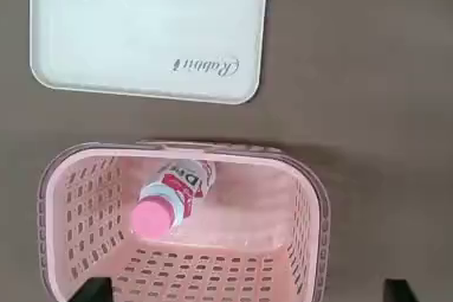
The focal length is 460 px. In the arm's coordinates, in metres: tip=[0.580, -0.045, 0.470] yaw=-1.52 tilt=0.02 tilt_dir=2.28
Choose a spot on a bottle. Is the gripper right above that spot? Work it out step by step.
Bottle: pixel (182, 182)
Where the gripper would land: (280, 125)
Offset right in the image ≈ -0.102 m
Offset up in the image ≈ -0.045 m
Image right, in the arm's axes = (cos(yaw), sin(yaw)) = (cos(-1.52), sin(-1.52)) = (0.051, -0.999)
Image up, in the arm's axes = (-sin(yaw), cos(yaw)) = (0.999, 0.051)
Move = offset right * image right + offset up * image up = -0.102 * (0.051, -0.999) + (-0.045) * (0.999, 0.051) = (-0.050, 0.100) m
Target = tip + move = (0.580, -0.045) + (-0.050, 0.100) = (0.530, 0.055) m
Length of the move = sqrt((-0.050)^2 + 0.100^2) = 0.112 m
Lined up (within 0.02 m)? 0.112 >= 0.02, so no
